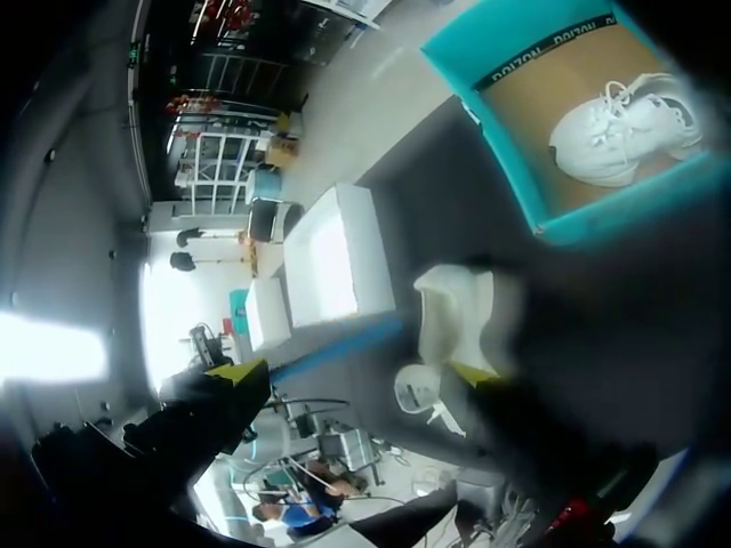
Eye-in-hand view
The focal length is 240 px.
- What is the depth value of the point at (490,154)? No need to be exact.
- That's 31cm.
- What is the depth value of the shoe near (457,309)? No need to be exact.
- That's 30cm.
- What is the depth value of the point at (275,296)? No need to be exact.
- That's 112cm.
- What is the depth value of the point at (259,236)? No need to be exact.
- That's 164cm.
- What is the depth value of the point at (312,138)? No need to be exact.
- That's 253cm.
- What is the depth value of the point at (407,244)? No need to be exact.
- That's 47cm.
